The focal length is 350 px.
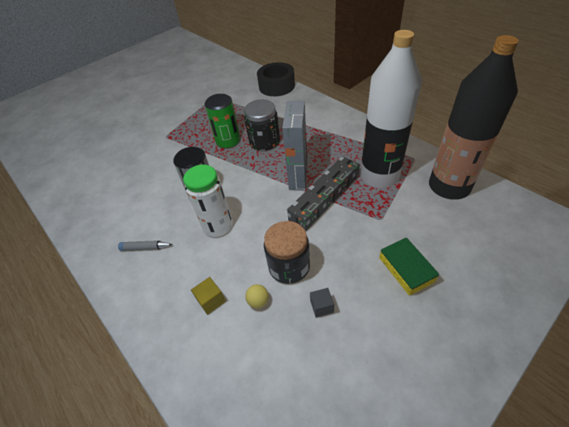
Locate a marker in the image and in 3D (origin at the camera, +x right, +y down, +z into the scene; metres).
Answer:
(142, 245), at (-0.286, 0.065, 0.709)

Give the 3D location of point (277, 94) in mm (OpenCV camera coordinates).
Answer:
(-22, -352, 1041)

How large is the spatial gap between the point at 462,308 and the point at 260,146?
560 millimetres

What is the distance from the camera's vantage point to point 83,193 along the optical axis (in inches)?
33.25

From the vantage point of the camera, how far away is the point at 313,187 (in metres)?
0.741

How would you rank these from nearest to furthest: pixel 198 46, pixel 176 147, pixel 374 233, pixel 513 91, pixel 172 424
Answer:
1. pixel 172 424
2. pixel 513 91
3. pixel 374 233
4. pixel 176 147
5. pixel 198 46

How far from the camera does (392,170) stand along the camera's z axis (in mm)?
739

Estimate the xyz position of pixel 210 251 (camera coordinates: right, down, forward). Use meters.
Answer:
(-0.148, 0.076, 0.706)

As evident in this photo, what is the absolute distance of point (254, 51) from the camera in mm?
2712

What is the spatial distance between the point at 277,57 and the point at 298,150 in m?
2.184

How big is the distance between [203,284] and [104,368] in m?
0.917

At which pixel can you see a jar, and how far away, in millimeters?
[287, 252], 576 millimeters

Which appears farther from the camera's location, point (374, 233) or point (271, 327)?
point (374, 233)

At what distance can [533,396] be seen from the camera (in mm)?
1093

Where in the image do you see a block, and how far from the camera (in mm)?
(208, 295), 599 mm

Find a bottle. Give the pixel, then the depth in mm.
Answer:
(390, 113), 632 mm

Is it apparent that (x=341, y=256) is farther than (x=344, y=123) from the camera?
No

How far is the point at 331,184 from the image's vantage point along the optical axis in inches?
29.23

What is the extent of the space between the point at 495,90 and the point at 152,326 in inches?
27.11

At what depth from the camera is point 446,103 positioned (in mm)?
2089

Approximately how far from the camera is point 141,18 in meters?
1.327
